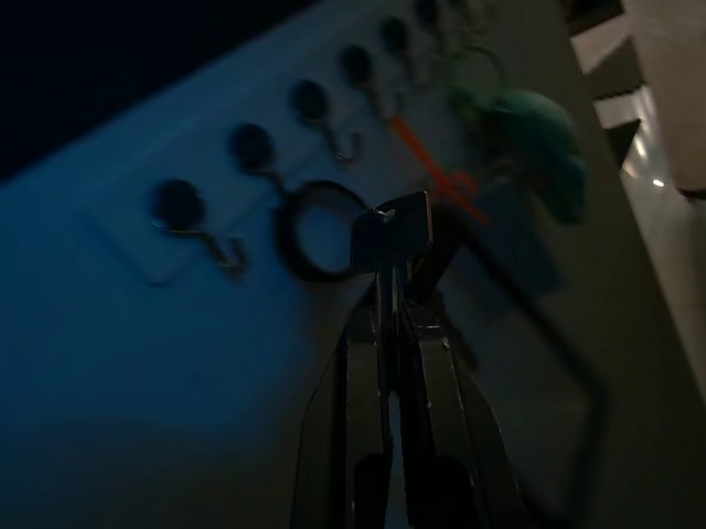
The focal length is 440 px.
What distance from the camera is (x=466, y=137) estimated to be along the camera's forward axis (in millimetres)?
280

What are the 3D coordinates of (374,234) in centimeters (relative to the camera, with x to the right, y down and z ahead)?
(0.6, -0.8, 12.6)

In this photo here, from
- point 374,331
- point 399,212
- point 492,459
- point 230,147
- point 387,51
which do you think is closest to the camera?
point 492,459

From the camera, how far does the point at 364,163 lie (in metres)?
0.217

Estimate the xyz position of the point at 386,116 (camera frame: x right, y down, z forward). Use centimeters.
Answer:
(1.7, -7.7, 23.2)

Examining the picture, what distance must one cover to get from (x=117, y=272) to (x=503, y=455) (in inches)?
4.89

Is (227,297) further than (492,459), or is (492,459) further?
(227,297)

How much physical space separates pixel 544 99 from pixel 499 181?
82mm

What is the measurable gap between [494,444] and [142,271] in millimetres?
121

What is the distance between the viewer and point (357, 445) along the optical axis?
0.069m

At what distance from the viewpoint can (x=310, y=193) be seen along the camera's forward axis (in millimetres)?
192

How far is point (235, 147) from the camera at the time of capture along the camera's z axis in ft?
0.566

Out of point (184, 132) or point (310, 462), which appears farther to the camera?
point (184, 132)

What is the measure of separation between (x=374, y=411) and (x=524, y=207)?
20.1 cm

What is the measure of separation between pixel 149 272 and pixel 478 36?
0.264 m

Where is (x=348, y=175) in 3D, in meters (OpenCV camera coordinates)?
(-0.003, -0.041, 0.209)

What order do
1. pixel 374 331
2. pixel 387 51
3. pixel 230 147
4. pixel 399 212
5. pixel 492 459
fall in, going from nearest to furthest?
1. pixel 492 459
2. pixel 374 331
3. pixel 399 212
4. pixel 230 147
5. pixel 387 51

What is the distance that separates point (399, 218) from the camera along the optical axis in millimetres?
125

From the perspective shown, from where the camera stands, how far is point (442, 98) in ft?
0.875

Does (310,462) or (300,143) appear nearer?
(310,462)

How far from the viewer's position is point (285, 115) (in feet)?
0.622

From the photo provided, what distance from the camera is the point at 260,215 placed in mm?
175

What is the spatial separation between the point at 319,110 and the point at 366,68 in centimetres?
4.4
